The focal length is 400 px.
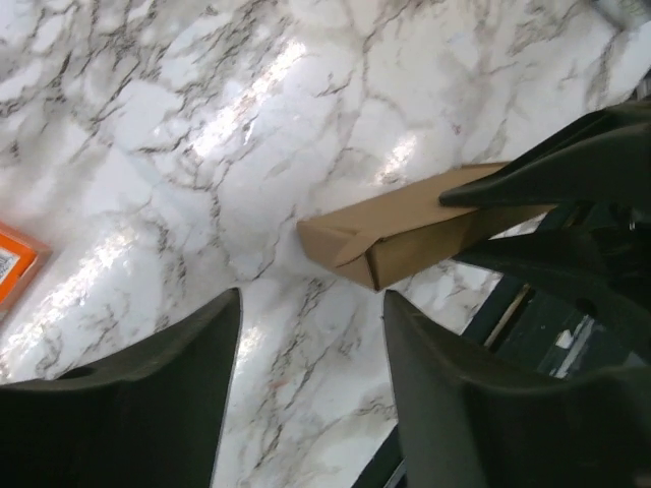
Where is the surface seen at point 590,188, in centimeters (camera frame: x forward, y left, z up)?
(11.9, -7.9, 1.8)

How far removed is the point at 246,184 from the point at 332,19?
0.407 feet

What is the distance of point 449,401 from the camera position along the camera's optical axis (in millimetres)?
69

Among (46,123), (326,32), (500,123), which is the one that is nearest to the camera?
(46,123)

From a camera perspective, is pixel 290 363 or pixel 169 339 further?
pixel 290 363

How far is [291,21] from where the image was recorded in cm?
25.1

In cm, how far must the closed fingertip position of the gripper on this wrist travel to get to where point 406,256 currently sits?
5.4

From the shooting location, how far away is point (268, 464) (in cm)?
25.4

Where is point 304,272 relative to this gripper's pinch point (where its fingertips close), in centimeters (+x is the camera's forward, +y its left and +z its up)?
(11.0, 0.9, 0.3)

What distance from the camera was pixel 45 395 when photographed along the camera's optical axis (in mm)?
47

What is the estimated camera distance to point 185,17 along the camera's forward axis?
9.04 inches

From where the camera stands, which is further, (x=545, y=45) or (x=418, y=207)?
(x=545, y=45)

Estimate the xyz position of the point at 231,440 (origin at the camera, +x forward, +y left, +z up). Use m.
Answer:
(0.245, 0.060, -0.119)

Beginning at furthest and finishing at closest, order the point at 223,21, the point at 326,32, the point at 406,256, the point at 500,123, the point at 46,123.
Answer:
the point at 500,123
the point at 326,32
the point at 223,21
the point at 46,123
the point at 406,256

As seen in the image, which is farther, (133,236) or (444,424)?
(133,236)

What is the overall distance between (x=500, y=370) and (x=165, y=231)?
202 mm

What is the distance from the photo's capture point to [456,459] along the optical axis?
66 millimetres

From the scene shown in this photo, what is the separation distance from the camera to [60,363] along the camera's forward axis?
8.38 inches

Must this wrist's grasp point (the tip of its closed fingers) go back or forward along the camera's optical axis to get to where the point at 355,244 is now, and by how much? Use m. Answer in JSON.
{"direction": "forward", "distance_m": 0.030}

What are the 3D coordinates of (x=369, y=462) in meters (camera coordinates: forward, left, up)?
(0.279, -0.029, -0.151)

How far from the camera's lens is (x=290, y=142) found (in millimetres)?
253

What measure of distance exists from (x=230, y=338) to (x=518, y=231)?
26.7cm

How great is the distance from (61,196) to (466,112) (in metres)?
0.27

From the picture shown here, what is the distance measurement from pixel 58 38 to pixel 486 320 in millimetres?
333

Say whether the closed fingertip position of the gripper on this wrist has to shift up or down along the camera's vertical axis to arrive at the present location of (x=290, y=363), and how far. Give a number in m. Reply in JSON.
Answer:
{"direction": "down", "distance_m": 0.055}

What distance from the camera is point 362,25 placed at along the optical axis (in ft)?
0.88

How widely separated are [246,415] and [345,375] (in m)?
0.07
